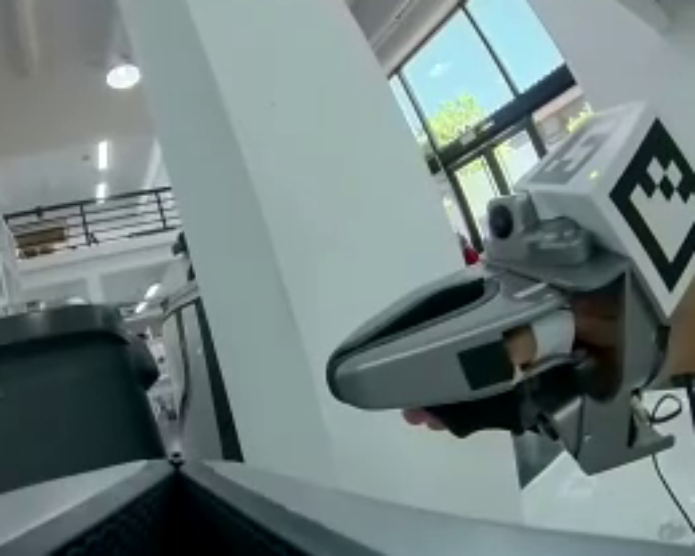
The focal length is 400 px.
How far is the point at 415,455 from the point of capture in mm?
337

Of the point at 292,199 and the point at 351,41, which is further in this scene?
the point at 351,41

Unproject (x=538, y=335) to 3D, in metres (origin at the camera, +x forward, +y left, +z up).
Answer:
(0.182, -0.083, -0.024)

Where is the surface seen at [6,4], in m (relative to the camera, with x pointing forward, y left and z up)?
(2.428, 3.006, 2.754)

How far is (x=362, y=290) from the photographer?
335 mm

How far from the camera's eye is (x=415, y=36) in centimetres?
532.1

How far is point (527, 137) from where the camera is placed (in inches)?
195.72

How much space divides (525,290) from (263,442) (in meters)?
0.28

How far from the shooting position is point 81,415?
431 millimetres

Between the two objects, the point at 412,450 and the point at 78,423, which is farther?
the point at 78,423

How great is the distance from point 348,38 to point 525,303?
1.097 ft

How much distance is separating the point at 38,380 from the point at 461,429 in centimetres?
48.4

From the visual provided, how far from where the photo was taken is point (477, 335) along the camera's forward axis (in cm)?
17.8

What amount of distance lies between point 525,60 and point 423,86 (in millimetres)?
1481

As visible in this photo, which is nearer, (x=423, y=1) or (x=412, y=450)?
(x=412, y=450)

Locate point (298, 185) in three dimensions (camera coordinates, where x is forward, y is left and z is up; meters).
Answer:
(0.324, 0.037, 0.075)

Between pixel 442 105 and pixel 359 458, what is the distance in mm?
5989

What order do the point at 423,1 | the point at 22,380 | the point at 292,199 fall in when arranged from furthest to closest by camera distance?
the point at 423,1 → the point at 22,380 → the point at 292,199

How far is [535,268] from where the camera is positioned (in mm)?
209

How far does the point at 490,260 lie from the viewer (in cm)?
23.9

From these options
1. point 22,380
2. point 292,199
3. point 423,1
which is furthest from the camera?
point 423,1

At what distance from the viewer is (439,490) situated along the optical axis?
1.134 ft

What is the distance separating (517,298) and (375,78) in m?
0.29
